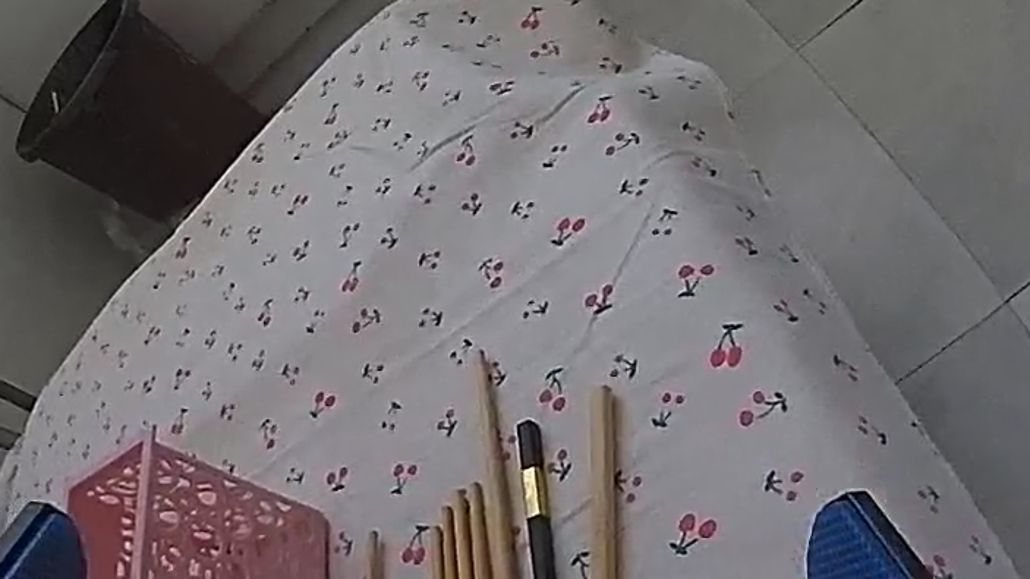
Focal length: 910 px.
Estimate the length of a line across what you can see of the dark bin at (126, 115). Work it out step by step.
Real span ~ 21.7 cm
Opposite edges: (83, 182), (191, 56)
Span in pixels = sqrt((191 - 83)**2 + (182 - 56)**2) = 166 px
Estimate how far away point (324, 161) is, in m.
0.56
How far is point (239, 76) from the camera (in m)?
1.38
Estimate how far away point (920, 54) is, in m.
0.61
